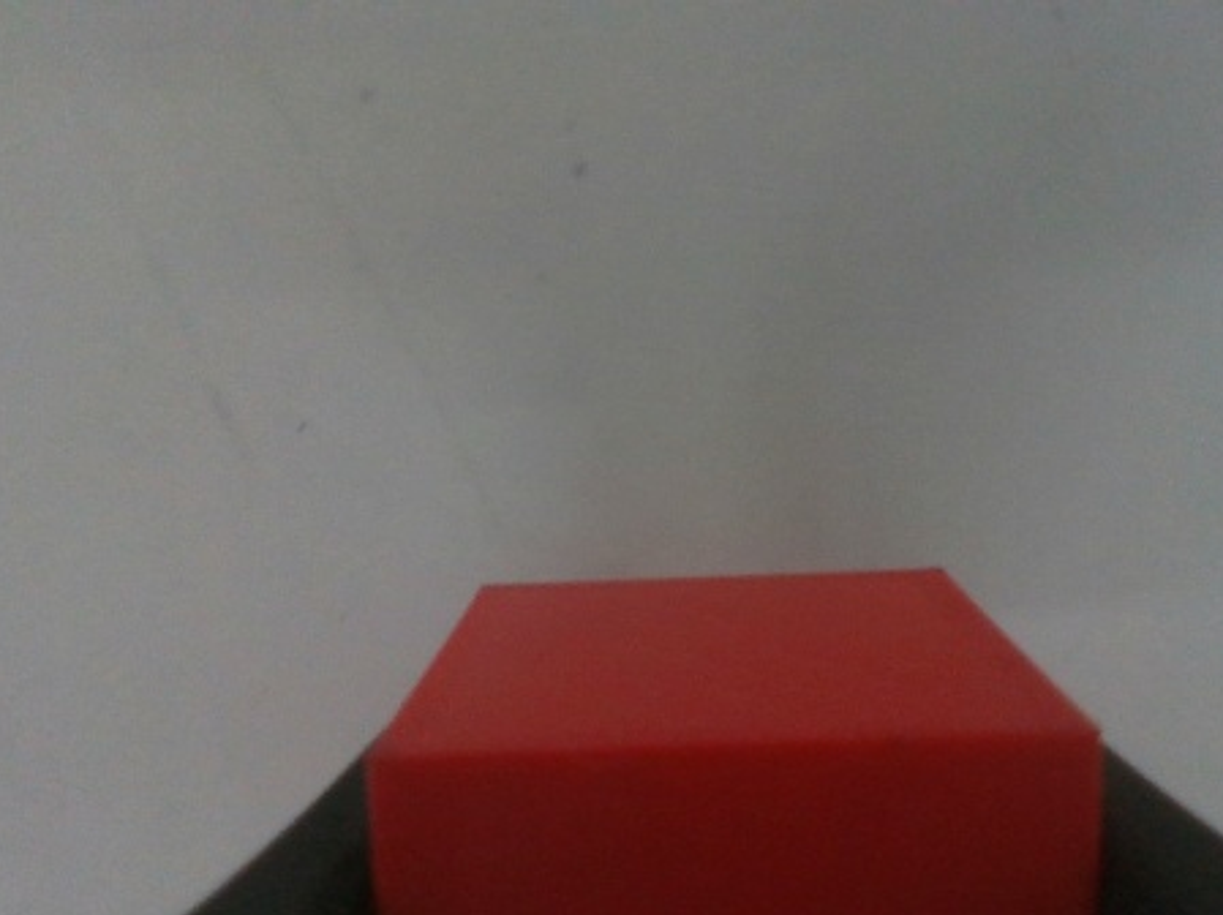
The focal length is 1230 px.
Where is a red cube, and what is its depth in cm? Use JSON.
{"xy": [725, 777], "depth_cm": 9.0}
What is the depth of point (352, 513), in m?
0.168
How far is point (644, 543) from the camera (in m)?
0.171
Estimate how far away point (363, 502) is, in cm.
16.8
